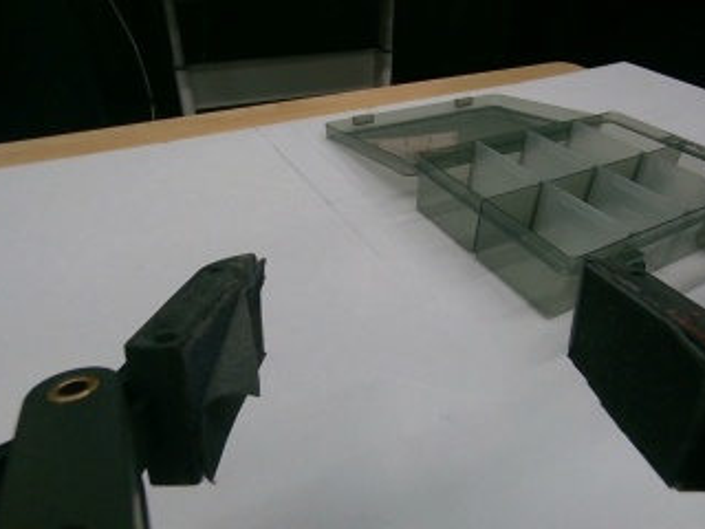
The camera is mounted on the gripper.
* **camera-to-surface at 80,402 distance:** 6 centimetres
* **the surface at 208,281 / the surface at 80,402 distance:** 3 centimetres
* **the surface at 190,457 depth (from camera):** 7 centimetres
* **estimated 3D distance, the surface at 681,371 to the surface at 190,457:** 7 centimetres
